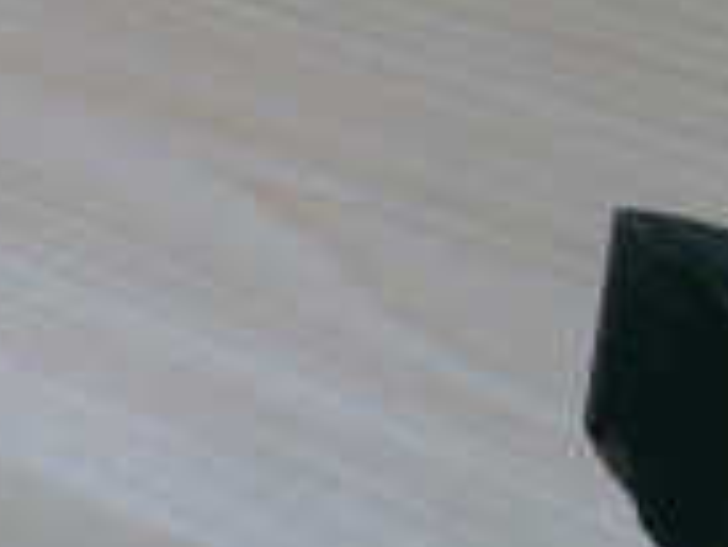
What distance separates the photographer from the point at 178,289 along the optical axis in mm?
193

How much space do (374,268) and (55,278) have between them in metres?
0.055

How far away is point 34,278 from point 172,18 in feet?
0.243

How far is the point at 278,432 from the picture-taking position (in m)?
0.181

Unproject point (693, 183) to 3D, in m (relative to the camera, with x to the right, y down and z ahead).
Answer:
(0.061, -0.018, 0.238)

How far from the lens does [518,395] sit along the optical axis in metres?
0.196

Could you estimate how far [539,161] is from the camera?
9.13 inches

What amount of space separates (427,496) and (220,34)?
0.347 feet

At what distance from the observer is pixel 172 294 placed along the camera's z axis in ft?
0.630

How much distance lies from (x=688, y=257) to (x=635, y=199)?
0.139 m

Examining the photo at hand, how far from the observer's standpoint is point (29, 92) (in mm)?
214

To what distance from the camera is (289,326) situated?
194 millimetres

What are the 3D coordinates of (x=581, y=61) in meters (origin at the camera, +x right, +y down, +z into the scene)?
(0.044, -0.045, 0.254)

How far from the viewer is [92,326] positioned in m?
0.184

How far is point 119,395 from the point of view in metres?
0.178

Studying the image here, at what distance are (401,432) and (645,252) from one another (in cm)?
9.4

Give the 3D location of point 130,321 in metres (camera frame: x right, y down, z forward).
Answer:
(-0.038, 0.008, 0.187)

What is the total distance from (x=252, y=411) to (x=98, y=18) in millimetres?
96
